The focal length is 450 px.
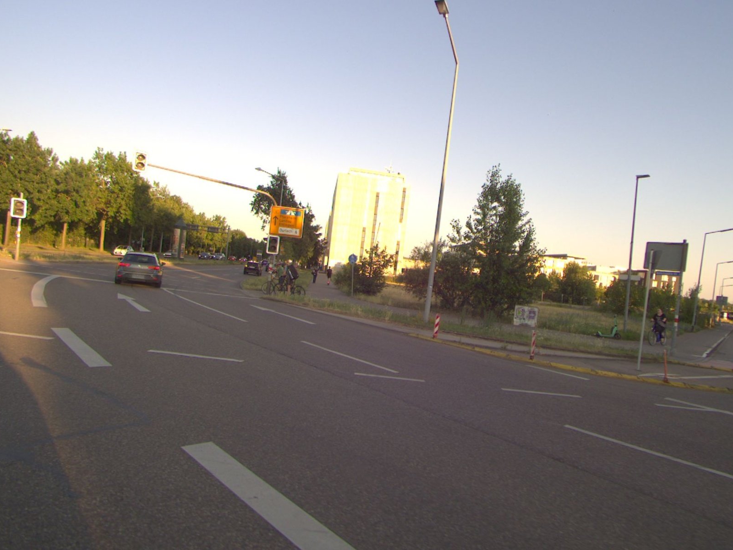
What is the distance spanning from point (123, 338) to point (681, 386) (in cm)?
1160

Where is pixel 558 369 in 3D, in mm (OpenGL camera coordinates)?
(4588, -2169, -10447)

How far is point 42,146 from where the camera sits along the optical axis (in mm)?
47270

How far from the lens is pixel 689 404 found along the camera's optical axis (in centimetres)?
799

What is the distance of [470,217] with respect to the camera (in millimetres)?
25304

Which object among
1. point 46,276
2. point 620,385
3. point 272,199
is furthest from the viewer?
point 272,199

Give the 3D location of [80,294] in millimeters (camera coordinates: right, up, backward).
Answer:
(-8481, -571, -14042)

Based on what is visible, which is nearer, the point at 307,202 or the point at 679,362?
the point at 679,362

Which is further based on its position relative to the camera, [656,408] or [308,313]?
[308,313]

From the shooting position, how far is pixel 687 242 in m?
17.1

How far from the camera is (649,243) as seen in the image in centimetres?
1820

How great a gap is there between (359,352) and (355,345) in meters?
0.87

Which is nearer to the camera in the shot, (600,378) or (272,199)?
(600,378)

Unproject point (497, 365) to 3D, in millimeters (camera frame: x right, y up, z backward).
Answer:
(2962, -1966, -10000)

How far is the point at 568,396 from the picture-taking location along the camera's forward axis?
748 cm

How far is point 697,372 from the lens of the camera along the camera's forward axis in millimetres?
13041

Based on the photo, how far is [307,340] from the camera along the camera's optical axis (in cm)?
1027

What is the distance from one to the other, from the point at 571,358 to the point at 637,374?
6.79 feet

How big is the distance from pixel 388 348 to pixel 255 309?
6.85 metres

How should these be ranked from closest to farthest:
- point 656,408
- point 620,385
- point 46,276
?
point 656,408 < point 620,385 < point 46,276

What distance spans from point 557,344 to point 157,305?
495 inches

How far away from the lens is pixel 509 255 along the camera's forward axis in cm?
2151

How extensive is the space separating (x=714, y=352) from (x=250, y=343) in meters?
24.1
